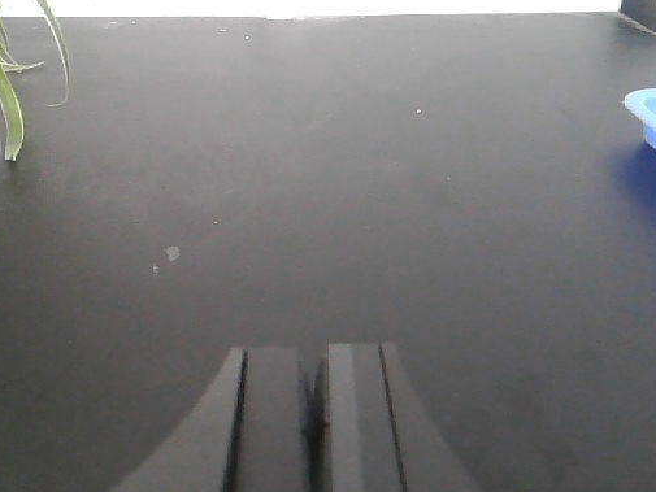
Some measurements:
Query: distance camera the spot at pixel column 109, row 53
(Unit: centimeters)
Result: The depth is 66.7 centimeters.
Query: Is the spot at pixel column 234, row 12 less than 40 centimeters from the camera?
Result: nope
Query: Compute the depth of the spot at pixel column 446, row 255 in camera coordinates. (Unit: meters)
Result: I'd estimate 0.383 meters.
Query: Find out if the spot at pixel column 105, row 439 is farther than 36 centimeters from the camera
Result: nope
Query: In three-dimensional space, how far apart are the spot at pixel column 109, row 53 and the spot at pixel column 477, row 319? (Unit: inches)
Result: That's roughly 20.1 inches.
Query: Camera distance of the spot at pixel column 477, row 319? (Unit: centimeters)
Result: Roughly 33.6 centimeters from the viewpoint.
